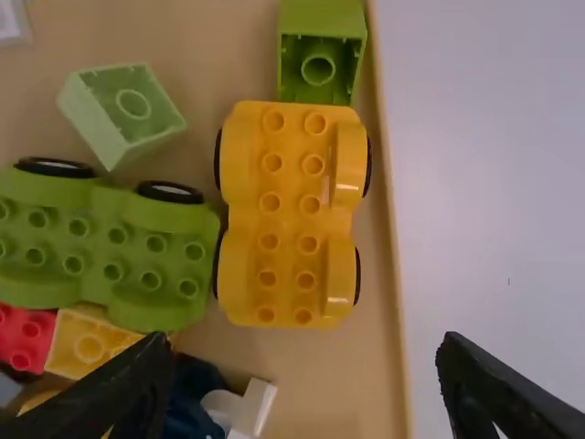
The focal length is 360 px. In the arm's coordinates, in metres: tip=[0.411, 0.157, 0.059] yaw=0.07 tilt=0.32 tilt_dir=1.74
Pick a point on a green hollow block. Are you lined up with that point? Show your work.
Green hollow block: at (322, 32)
Spot straight below the gripper: (306, 288)
Offset right in the picture ≈ 0.006 m
Offset up in the picture ≈ 0.099 m
Picture right, in the arm's axes = (cos(yaw), sin(yaw)) = (cos(0.07), sin(0.07)) = (0.998, 0.070)
Picture up, in the arm's axes = (-sin(yaw), cos(yaw)) = (-0.070, 0.998)
Move = offset right × picture right + offset up × picture up = 0.006 × (0.998, 0.070) + 0.099 × (-0.070, 0.998) = (-0.001, 0.099) m
New position = tip + move = (0.411, 0.157) + (-0.001, 0.099) = (0.410, 0.256) m
Length of the move = √((-0.001)² + 0.099²) = 0.099 m
Lined up (within 0.02 m)? 0.099 ≥ 0.02, so no
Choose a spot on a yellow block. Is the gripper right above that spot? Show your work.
Yellow block: at (293, 159)
Spot straight below the gripper: (306, 288)
Offset right in the picture ≈ -0.005 m
Offset up in the picture ≈ 0.053 m
Picture right, in the arm's axes = (cos(yaw), sin(yaw)) = (cos(0.07), sin(0.07)) = (0.998, 0.070)
Picture up, in the arm's axes = (-sin(yaw), cos(yaw)) = (-0.070, 0.998)
Move = offset right × picture right + offset up × picture up = -0.005 × (0.998, 0.070) + 0.053 × (-0.070, 0.998) = (-0.009, 0.053) m
New position = tip + move = (0.411, 0.157) + (-0.009, 0.053) = (0.402, 0.210) m
Length of the move = √((-0.009)² + 0.053²) = 0.054 m
Lined up (within 0.02 m)? 0.054 ≥ 0.02, so no
